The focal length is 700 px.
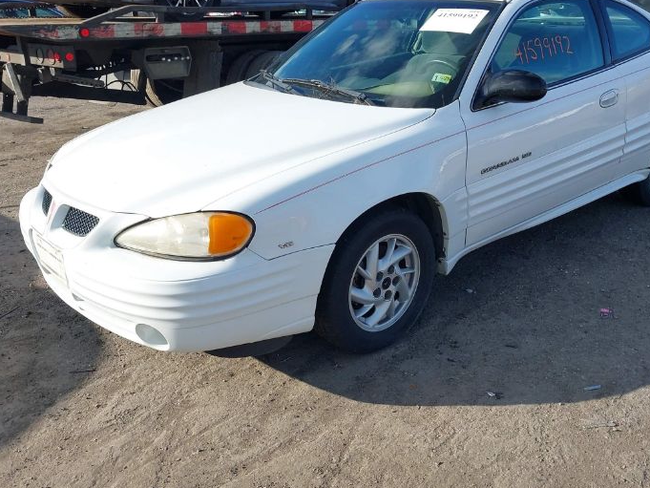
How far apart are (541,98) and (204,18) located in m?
3.93

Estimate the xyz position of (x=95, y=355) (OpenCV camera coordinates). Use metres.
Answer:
(-1.14, 0.56, 3.56)

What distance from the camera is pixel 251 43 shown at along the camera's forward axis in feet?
24.7

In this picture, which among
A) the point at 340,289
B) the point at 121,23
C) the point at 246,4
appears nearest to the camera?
the point at 340,289

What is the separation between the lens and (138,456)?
9.33ft

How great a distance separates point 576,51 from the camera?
168 inches

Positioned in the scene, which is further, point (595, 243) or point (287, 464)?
point (595, 243)

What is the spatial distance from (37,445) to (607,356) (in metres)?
2.62

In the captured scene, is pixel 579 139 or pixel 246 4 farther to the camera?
pixel 246 4

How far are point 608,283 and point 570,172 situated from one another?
0.71 meters

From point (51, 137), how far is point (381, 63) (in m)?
5.72

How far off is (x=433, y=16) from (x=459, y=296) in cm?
165

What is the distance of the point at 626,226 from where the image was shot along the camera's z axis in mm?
5046

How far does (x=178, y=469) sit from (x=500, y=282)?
7.53 feet

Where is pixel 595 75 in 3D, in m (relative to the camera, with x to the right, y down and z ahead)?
(1.68, -1.04, 4.26)

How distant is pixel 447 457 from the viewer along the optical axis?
275 cm

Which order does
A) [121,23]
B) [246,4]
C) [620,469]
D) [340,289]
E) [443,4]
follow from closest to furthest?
[620,469] → [340,289] → [443,4] → [121,23] → [246,4]

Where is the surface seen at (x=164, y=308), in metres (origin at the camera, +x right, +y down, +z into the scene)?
(-0.63, 0.25, 2.78)

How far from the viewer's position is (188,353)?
3549 millimetres

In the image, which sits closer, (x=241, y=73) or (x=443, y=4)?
(x=443, y=4)

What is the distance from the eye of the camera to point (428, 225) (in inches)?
142

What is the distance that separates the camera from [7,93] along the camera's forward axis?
6031 mm

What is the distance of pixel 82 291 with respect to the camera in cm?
303
